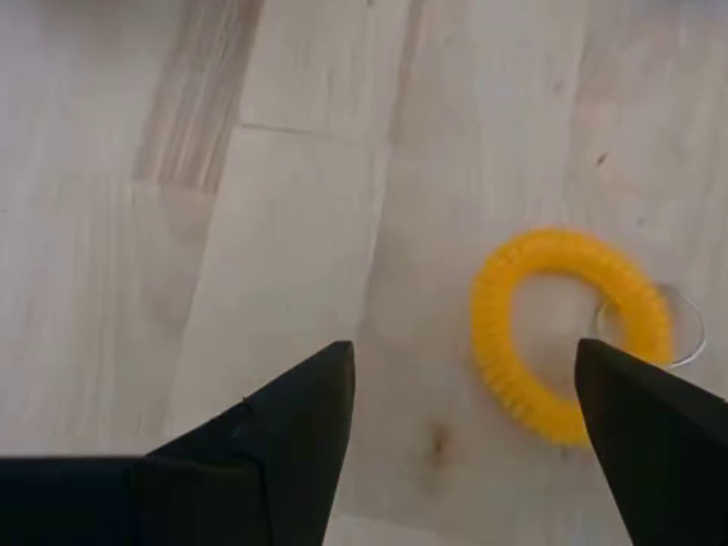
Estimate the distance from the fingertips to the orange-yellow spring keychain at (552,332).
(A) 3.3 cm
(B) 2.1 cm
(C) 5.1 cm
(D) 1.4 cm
A
